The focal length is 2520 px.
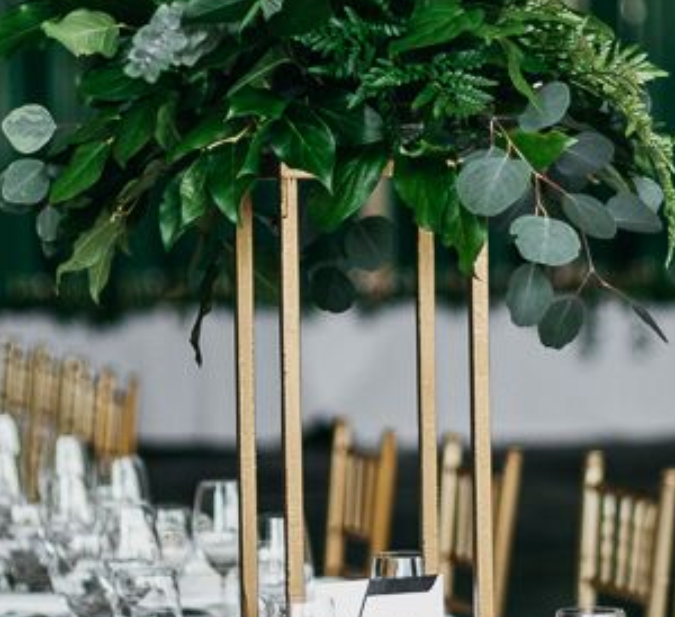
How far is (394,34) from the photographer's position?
2401 mm

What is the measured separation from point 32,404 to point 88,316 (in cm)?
469

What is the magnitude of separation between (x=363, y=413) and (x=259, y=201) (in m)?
8.67

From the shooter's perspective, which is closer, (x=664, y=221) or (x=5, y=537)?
(x=664, y=221)

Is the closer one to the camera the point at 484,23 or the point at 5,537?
the point at 484,23

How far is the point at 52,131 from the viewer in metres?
2.61

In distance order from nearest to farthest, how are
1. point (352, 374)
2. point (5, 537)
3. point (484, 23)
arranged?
point (484, 23), point (5, 537), point (352, 374)

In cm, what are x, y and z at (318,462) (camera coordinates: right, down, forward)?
(-8, 69, 1141)

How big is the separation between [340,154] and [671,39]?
13.0 m

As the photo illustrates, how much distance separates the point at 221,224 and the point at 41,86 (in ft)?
38.5

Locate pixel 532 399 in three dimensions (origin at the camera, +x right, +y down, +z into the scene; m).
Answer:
(0.91, 0.43, 11.78)

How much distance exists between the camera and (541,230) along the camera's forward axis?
2397 mm

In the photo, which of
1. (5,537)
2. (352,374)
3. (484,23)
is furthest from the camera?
(352,374)

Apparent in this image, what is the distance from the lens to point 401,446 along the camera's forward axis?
12.0m

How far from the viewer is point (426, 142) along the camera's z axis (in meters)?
2.44

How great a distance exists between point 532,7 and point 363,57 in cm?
19

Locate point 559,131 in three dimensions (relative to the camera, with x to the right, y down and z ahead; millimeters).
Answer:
(214, -171, 2421)

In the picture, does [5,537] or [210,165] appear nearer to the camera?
[210,165]

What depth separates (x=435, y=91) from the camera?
2.38 m

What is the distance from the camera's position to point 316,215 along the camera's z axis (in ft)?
8.16

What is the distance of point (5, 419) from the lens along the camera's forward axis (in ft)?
14.0

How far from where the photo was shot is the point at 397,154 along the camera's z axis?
2.44 meters

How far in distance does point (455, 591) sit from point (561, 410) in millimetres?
4308
